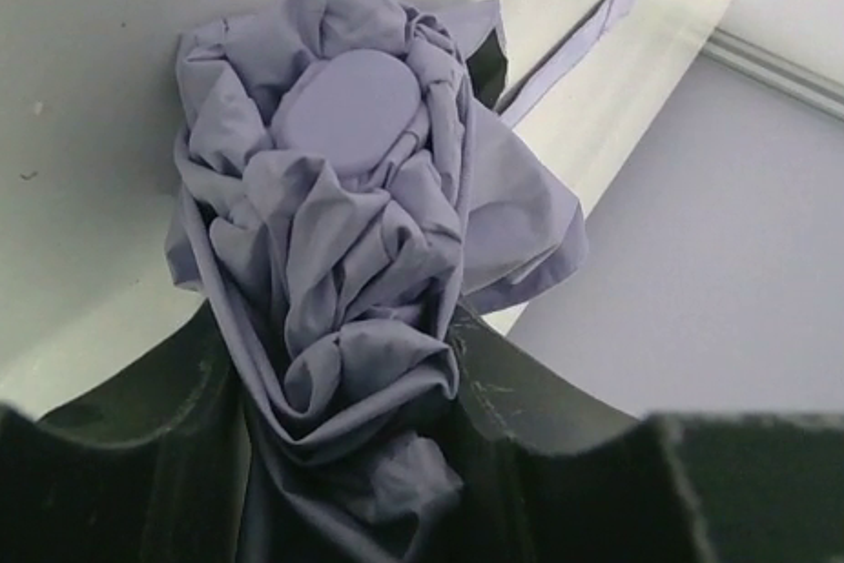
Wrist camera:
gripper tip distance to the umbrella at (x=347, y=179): 5.1 centimeters.
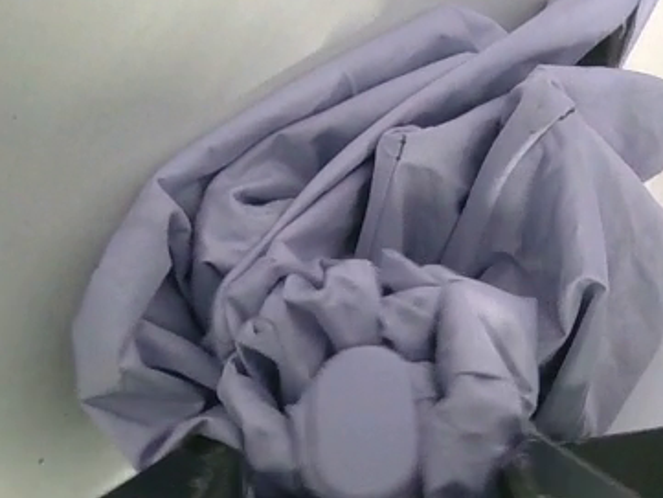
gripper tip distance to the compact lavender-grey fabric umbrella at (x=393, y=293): 3.8 centimeters.
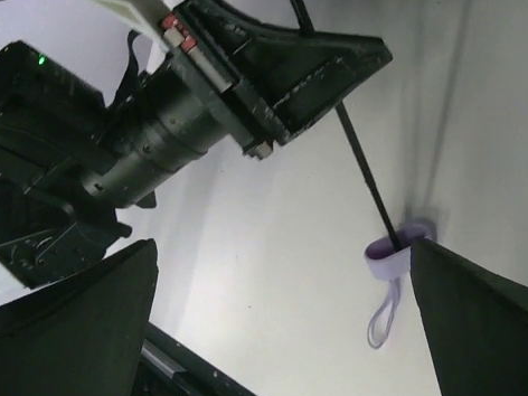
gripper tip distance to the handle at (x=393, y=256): 24.1 centimeters.
